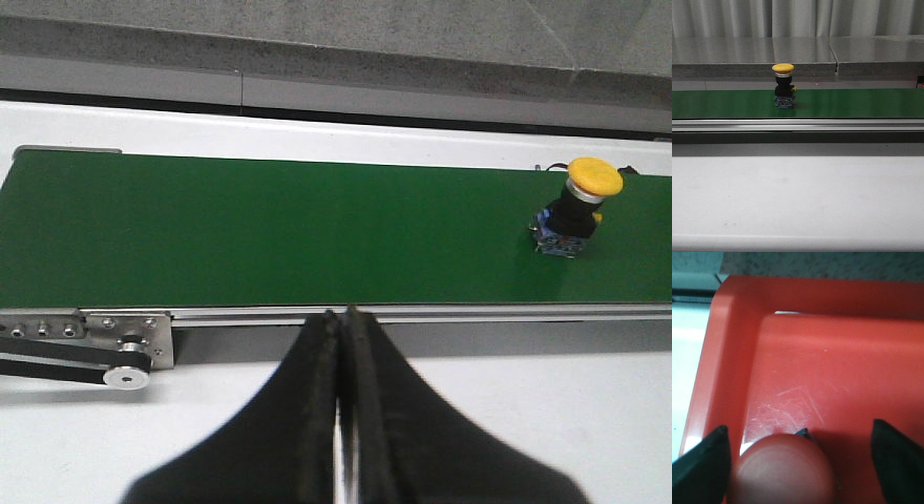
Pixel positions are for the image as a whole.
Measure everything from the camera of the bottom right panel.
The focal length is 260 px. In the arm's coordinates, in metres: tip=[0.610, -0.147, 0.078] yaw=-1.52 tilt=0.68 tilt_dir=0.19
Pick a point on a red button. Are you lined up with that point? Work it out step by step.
Red button: at (786, 469)
Where the gripper would land, going straight down: (804, 442)
Offset right in the picture ~ -0.004 m
Offset up in the picture ~ -0.010 m
Picture right, in the arm's axes = (cos(yaw), sin(yaw)) = (cos(-1.52), sin(-1.52)) = (0.051, -0.999)
Picture up, in the arm's axes = (-sin(yaw), cos(yaw)) = (0.999, 0.051)
Move = offset right * picture right + offset up * picture up = -0.004 * (0.051, -0.999) + (-0.010) * (0.999, 0.051) = (-0.010, 0.003) m
Goal = tip + move = (0.610, -0.147) + (-0.010, 0.003) = (0.600, -0.144) m
Length of the move = sqrt((-0.010)**2 + 0.003**2) = 0.010 m
Lined up (within 0.02 m)? 0.010 < 0.02, so yes
